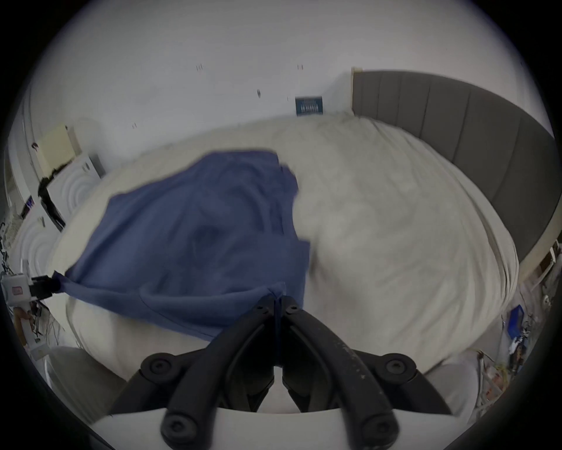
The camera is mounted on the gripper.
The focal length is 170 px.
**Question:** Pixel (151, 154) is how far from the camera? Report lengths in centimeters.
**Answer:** 79.6 cm.

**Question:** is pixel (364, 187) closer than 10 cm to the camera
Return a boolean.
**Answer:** False

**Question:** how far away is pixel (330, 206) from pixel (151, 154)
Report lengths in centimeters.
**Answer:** 114.5 cm.

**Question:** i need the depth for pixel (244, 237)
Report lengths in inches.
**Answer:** 9.3 in.

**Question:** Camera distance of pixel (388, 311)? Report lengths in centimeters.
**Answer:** 14.9 cm.

